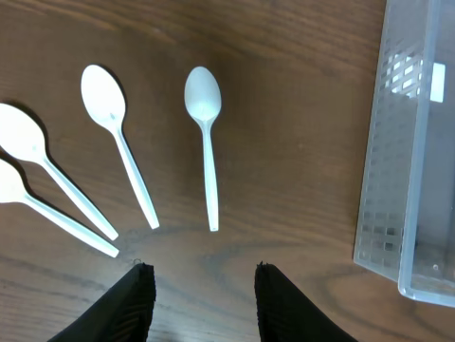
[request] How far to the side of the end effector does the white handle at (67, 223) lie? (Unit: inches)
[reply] 5.0 inches left
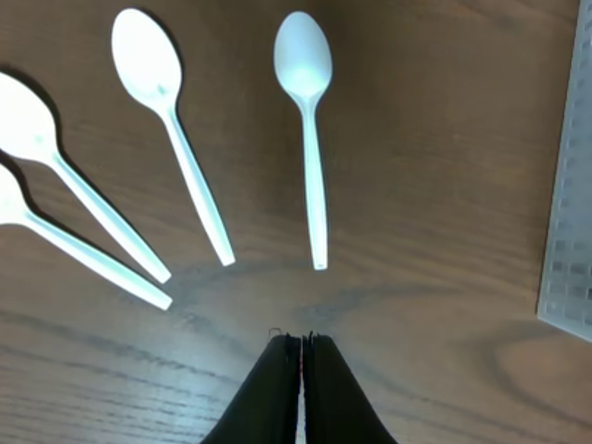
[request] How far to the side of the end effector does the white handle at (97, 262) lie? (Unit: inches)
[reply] 4.8 inches left
